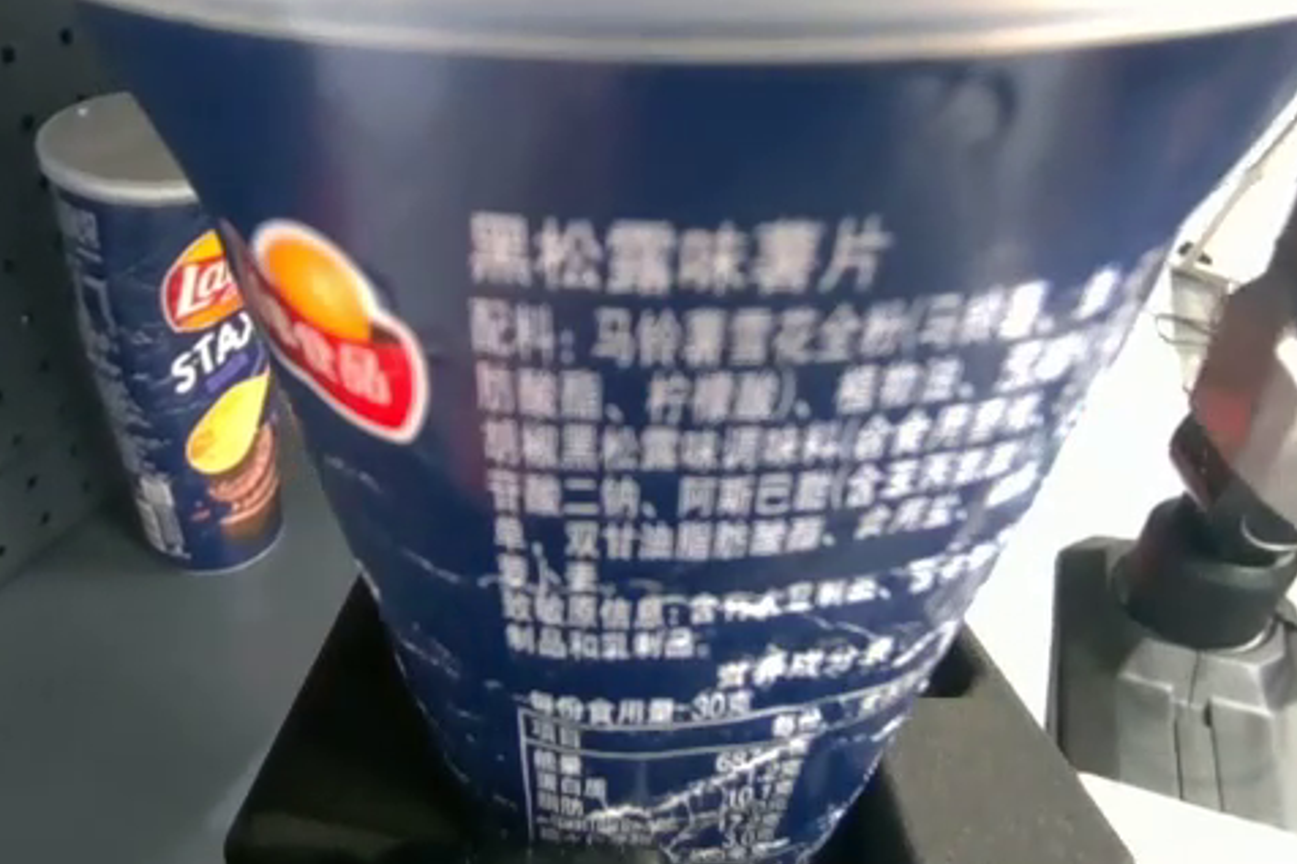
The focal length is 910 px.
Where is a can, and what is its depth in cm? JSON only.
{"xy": [175, 347], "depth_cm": 33.8}
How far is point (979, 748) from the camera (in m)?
0.07
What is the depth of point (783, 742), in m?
0.06
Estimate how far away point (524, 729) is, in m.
0.06
